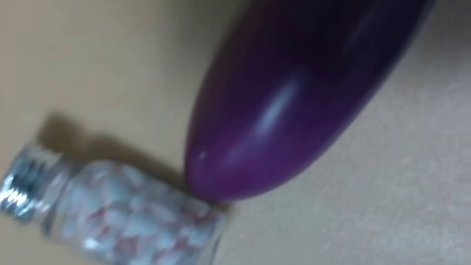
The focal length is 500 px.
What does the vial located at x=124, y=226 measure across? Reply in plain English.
Looks like 0.040 m.
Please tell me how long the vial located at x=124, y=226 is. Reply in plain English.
Approximately 0.088 m.
